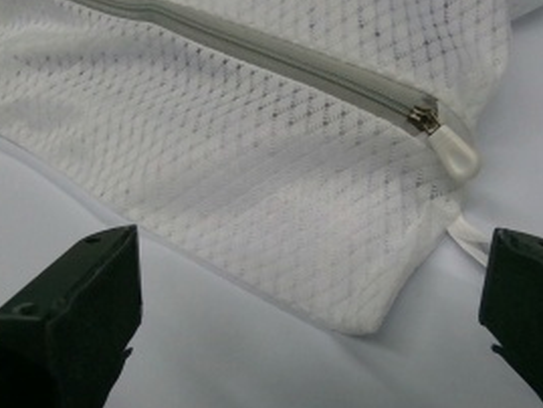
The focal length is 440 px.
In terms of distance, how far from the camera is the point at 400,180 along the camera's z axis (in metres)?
0.16

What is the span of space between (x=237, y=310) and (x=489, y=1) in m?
0.14

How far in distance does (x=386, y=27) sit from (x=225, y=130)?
0.233 feet

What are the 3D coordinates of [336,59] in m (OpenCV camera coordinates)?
(0.024, -0.053, 0.163)

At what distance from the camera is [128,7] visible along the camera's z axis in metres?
0.19

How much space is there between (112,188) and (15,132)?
7.7 centimetres

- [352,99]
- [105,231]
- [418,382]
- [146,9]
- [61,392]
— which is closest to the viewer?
[61,392]

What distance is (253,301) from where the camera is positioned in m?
0.14

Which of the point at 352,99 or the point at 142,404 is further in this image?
the point at 352,99

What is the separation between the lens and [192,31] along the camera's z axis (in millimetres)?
182

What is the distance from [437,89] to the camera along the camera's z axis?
6.15 inches

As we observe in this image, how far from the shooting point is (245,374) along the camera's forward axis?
0.414ft

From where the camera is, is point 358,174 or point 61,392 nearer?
point 61,392

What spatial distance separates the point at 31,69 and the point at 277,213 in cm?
15.1

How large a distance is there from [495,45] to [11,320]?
0.573 feet

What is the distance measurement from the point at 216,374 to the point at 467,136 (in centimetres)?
11.5

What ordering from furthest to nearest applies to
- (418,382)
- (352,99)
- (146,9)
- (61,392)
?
1. (146,9)
2. (352,99)
3. (418,382)
4. (61,392)

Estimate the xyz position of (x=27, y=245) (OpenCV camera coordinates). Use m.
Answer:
(-0.095, 0.016, 0.168)

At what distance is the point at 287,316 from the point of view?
13.7 centimetres

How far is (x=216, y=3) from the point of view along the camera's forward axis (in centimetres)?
18.0

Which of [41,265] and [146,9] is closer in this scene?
[41,265]

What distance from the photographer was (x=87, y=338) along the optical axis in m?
0.07

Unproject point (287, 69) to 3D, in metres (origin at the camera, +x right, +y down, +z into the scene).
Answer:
(0.006, -0.051, 0.169)
